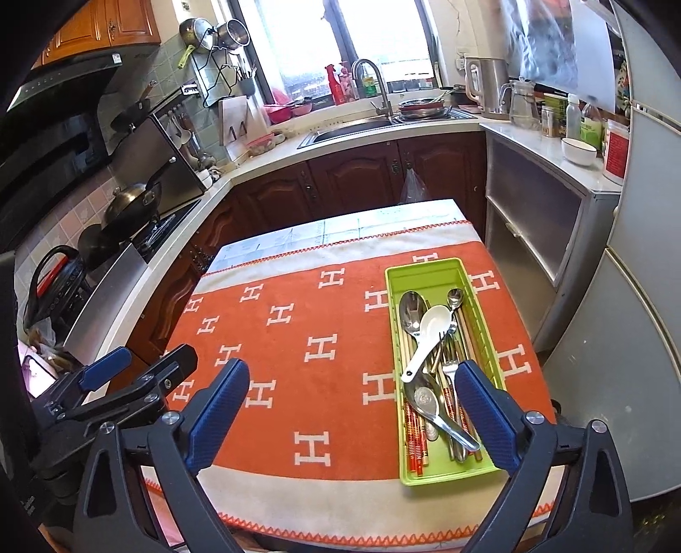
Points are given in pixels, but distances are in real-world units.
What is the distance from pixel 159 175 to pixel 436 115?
3.735 ft

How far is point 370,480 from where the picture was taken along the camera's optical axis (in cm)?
23.1

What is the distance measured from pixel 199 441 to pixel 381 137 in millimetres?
1046

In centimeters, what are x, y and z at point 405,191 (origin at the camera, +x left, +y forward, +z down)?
(-22.2, 101.8, -41.3)

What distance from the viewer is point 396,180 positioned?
1007mm

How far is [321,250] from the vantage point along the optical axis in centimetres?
55.0

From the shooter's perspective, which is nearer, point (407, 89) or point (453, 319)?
point (453, 319)

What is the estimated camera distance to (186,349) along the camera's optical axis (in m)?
0.14

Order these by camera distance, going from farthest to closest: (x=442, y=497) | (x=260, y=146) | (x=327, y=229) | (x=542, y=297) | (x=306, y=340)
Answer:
1. (x=260, y=146)
2. (x=542, y=297)
3. (x=327, y=229)
4. (x=306, y=340)
5. (x=442, y=497)

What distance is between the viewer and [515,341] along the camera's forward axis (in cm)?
30.2

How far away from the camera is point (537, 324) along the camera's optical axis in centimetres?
74.9

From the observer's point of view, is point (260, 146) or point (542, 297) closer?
point (542, 297)

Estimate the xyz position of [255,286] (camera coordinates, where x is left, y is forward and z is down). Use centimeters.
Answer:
(20.2, 52.0, -0.9)

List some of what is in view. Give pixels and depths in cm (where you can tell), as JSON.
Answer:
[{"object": "white ceramic spoon", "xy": [430, 330], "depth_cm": 32.9}, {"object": "green plastic tray", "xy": [426, 268], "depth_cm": 38.8}, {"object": "fridge", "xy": [630, 340]}, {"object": "fork", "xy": [448, 362], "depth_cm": 29.9}]

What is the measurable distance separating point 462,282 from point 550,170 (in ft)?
1.59

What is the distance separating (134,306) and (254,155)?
1.05m

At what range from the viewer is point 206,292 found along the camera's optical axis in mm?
559

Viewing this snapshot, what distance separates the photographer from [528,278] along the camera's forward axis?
785 mm
